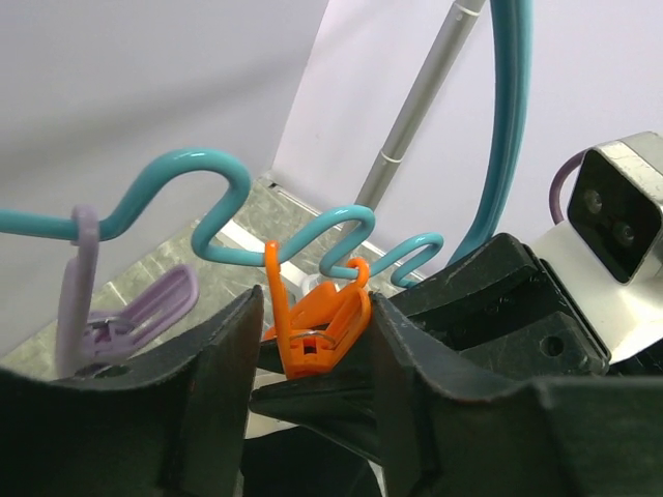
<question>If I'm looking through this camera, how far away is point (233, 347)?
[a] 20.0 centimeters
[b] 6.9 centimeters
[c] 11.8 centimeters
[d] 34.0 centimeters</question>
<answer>c</answer>
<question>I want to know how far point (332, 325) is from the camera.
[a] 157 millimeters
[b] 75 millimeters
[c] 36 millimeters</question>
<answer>a</answer>
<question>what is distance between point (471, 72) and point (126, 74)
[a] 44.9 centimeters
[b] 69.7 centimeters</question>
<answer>a</answer>
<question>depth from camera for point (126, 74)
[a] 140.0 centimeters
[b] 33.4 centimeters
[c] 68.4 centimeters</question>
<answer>b</answer>
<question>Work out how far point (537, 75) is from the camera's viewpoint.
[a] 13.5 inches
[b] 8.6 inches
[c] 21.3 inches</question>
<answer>c</answer>
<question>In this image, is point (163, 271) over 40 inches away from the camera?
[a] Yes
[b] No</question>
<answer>b</answer>
